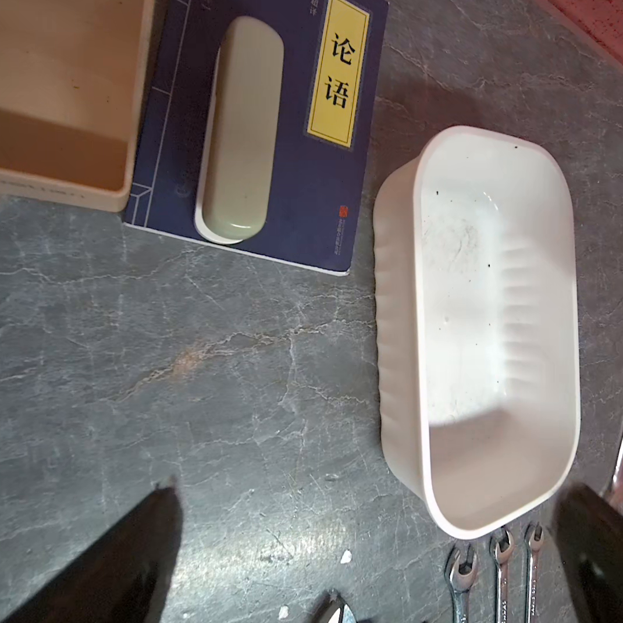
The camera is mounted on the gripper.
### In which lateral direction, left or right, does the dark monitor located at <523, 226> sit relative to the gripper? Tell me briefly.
I can't spot any dark monitor.

